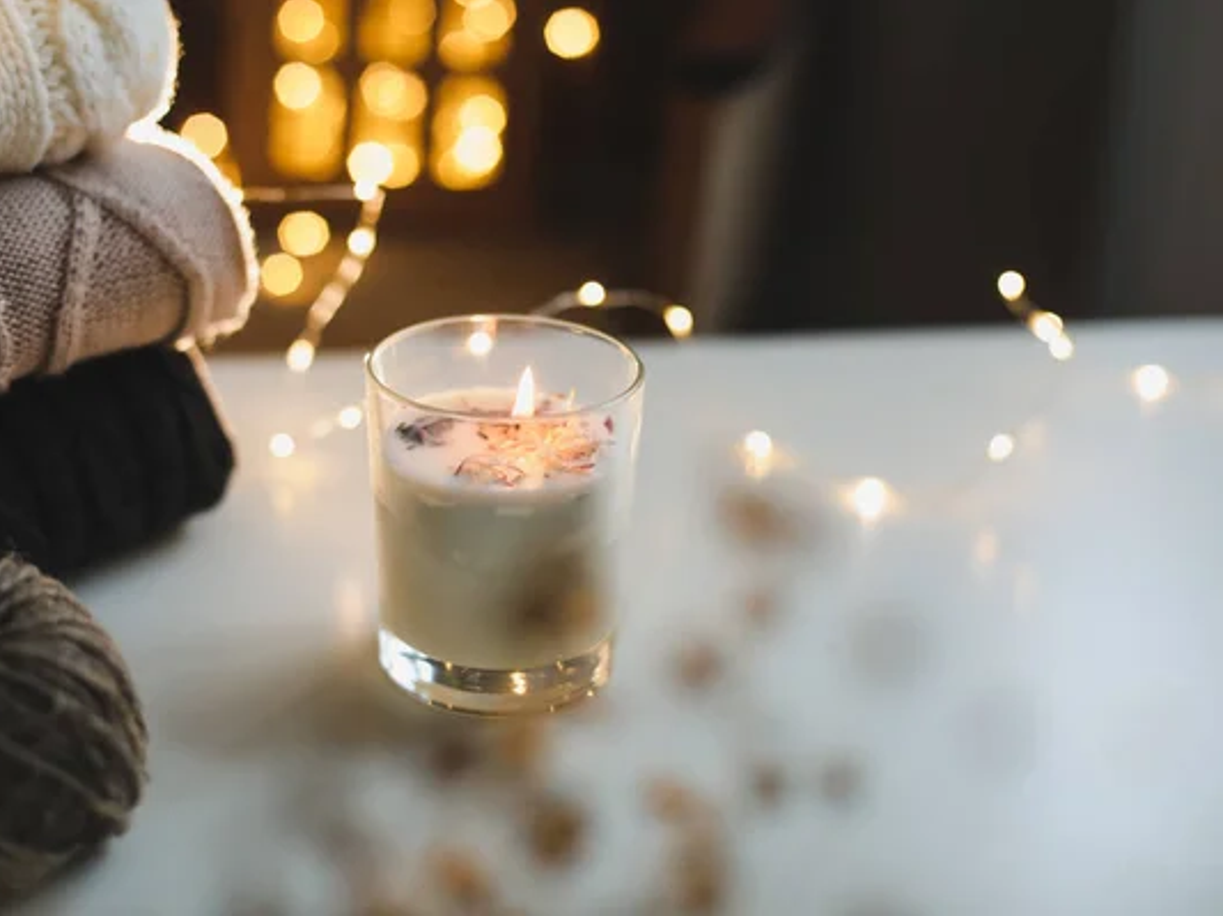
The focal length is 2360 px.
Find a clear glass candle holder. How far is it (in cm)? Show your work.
Location: (501, 506)
Opposite edges: (492, 712), (505, 317)
Size in the image = sqrt((505 - 492)^2 + (712 - 317)^2) = 395 px
Physical size: about 10.4 cm
Depth = focal length * physical size / size in the image = 2360 * 10.4 / 395 = 62.1 cm
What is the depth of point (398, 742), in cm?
62.2
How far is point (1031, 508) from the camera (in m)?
0.753
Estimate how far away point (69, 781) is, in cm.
54.9
